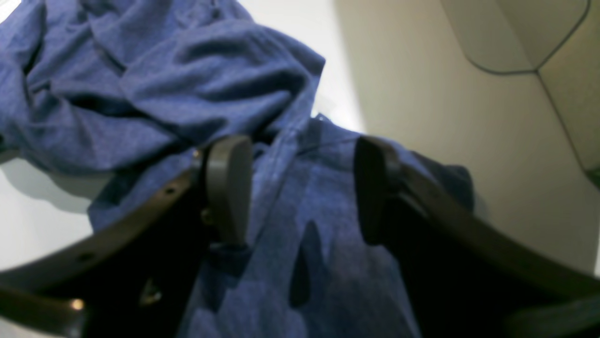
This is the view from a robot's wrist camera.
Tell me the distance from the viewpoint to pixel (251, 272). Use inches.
Approximately 6.5 inches
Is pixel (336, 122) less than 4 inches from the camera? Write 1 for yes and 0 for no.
0
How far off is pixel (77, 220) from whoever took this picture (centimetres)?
Approximately 19.0 centimetres
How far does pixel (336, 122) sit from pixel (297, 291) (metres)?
Approximately 0.133 metres
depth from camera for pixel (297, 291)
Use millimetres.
Approximately 166 millimetres
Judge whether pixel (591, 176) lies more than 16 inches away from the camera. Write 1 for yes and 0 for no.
0
